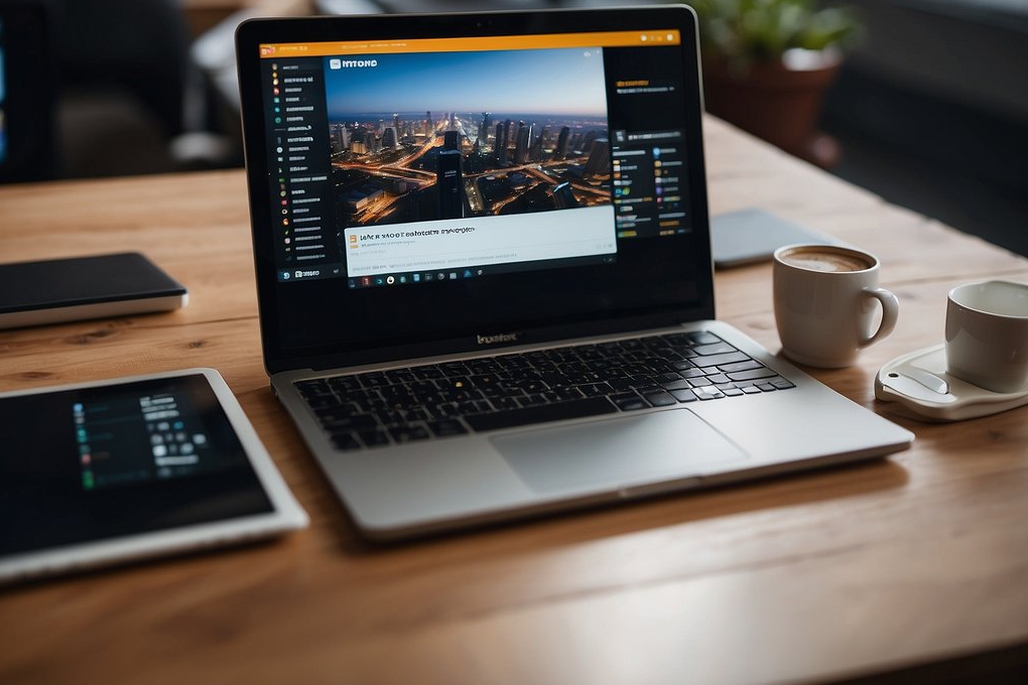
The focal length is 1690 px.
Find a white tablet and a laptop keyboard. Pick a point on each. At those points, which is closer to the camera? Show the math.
White tablet: pixel (105, 475), depth ≈ 84.7 cm
Laptop keyboard: pixel (531, 390), depth ≈ 94.6 cm
Depths: 84.7 < 94.6
Closer: white tablet
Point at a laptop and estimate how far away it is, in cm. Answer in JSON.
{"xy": [505, 266], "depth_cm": 100.4}
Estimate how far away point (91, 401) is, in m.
0.917
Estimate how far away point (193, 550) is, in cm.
81.3
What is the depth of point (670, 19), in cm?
104.2
